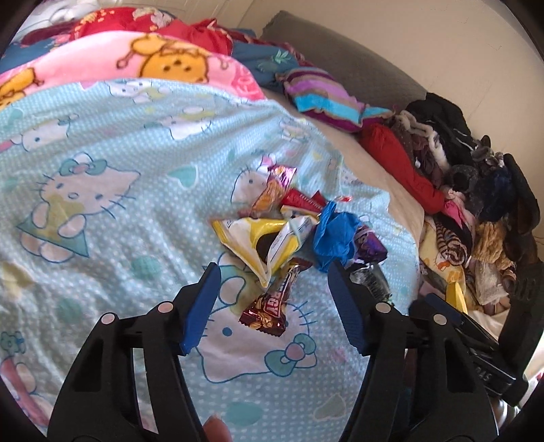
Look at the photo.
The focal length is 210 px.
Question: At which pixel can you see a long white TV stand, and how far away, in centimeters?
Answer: This image doesn't seem to have a long white TV stand in it.

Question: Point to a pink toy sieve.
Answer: I can't tell, because I don't see any pink toy sieve.

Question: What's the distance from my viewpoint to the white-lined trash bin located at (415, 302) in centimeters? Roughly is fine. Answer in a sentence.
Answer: I don't see the white-lined trash bin anywhere in the frame.

